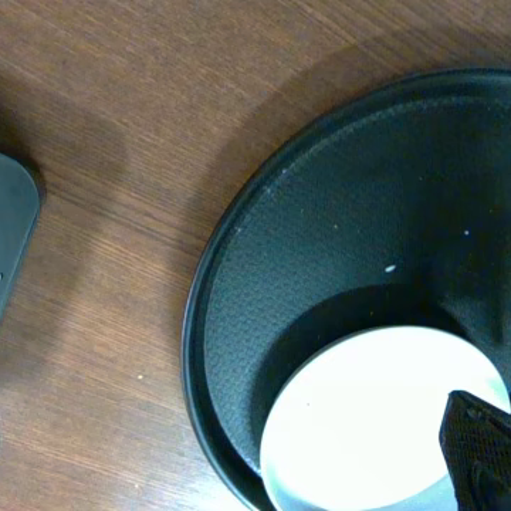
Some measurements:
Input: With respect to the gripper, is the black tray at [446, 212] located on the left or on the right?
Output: The answer is right.
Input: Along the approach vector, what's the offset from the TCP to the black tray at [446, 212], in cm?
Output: 22.4 cm or so.
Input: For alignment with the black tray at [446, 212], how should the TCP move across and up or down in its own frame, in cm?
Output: The gripper should go 15.2 cm to the right and 3.9 cm down.
